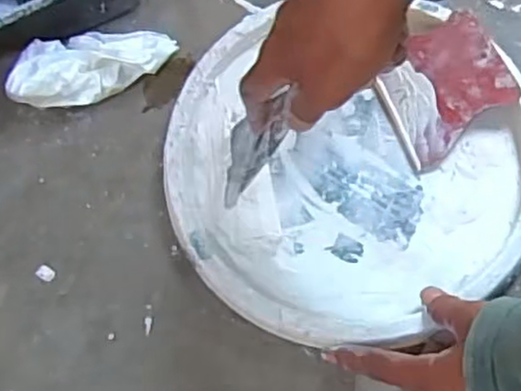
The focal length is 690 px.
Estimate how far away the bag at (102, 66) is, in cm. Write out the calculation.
Edge pixels: (6, 79), (176, 53)
Real span ≈ 14.6 cm
Apparent span = √((176 − 6)² + (79 − 53)²) = 172 px
Depth = focal length × real span / apparent span = 690 × 14.6 / 172 = 58.6 cm
